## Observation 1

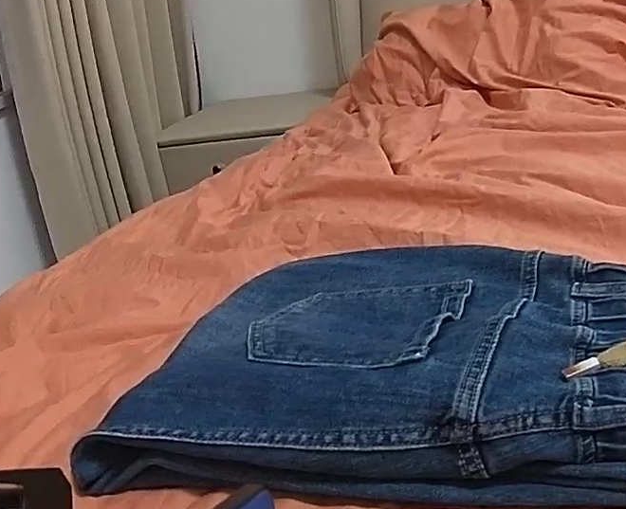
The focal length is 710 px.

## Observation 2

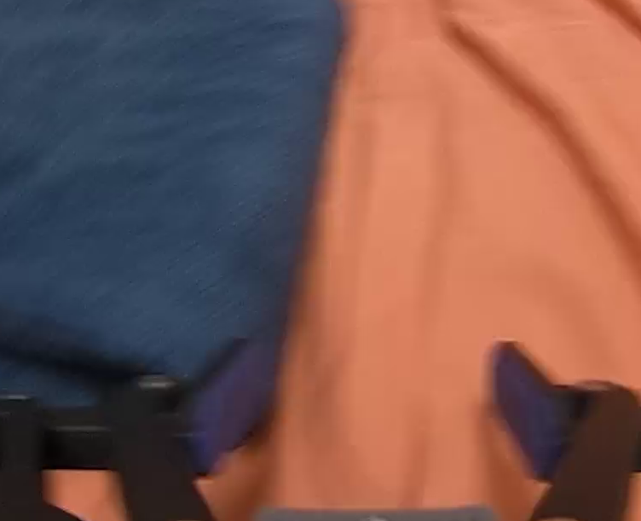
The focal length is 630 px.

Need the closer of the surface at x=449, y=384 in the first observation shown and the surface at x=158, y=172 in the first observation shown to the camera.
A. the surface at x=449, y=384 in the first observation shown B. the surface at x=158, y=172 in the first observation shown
A.
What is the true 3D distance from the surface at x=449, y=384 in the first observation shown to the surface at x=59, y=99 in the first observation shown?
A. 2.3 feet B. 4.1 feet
B.
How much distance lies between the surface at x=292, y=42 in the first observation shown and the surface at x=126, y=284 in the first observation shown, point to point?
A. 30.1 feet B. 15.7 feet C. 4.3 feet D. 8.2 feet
C.
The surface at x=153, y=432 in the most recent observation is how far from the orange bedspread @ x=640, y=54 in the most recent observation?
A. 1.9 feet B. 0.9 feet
B.
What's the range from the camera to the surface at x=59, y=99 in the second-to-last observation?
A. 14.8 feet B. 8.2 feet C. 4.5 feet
C.
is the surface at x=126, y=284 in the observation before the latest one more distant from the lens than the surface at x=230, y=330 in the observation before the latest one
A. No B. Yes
B.
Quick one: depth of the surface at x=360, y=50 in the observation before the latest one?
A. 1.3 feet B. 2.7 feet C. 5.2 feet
C.
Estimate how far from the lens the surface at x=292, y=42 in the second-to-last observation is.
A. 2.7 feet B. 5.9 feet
B.
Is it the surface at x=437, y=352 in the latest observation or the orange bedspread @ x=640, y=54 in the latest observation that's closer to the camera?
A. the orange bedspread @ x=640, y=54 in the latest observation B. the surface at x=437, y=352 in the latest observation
B.
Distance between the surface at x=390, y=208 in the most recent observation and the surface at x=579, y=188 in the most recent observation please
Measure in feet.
0.2 feet
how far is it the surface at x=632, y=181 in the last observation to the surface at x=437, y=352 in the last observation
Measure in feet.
0.3 feet
